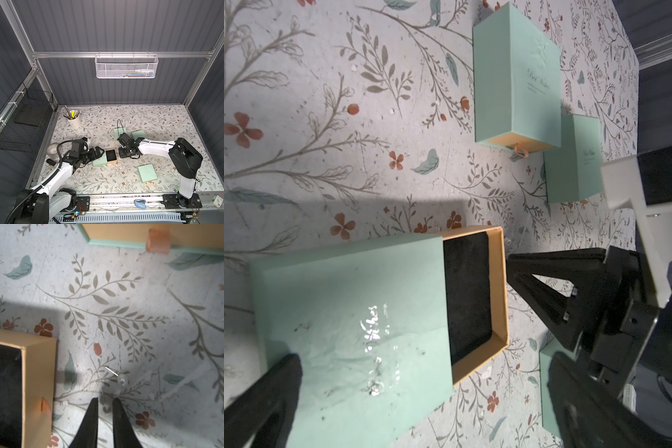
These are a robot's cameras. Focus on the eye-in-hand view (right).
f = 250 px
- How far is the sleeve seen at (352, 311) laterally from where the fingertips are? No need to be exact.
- Looks like 3 cm to the left.
